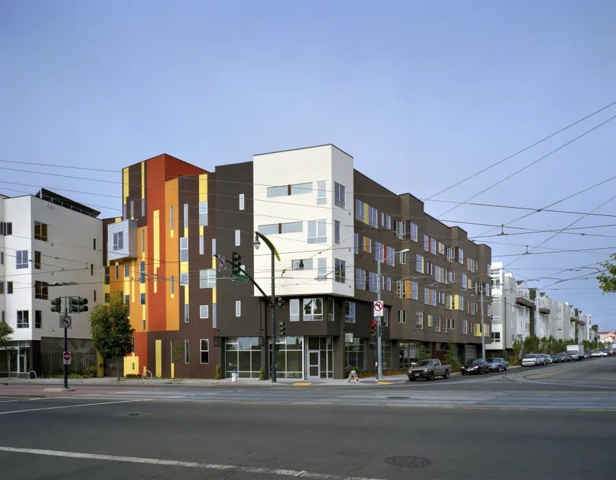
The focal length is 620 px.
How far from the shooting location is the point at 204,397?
27219 mm

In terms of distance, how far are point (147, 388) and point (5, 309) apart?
1173 inches

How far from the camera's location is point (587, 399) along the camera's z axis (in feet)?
73.6

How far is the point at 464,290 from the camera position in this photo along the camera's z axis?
78562 millimetres

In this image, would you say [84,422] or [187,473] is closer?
[187,473]

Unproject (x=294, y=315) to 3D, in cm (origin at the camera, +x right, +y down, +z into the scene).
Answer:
(-102, 593, 4850)

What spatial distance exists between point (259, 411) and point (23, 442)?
7505mm

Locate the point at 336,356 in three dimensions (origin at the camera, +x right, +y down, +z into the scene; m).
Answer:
(2.28, 9.21, 49.16)

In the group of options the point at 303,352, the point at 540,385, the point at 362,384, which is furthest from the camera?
the point at 303,352

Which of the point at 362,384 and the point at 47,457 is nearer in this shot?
the point at 47,457

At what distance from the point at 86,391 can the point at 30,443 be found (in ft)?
70.1

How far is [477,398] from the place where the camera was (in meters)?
23.4

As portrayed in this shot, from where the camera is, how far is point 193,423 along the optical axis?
1639 centimetres

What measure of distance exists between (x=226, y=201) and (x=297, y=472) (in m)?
42.2

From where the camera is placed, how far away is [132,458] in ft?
37.3

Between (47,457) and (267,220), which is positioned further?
(267,220)

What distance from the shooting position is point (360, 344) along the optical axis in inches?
2099

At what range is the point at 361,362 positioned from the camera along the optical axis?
175ft

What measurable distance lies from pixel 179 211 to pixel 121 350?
42.1 ft

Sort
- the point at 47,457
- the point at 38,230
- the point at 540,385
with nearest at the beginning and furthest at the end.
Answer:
the point at 47,457
the point at 540,385
the point at 38,230

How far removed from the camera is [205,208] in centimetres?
5278

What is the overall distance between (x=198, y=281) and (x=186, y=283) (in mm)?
1323

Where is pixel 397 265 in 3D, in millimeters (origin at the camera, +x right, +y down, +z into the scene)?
(8574, 2407, 59656)
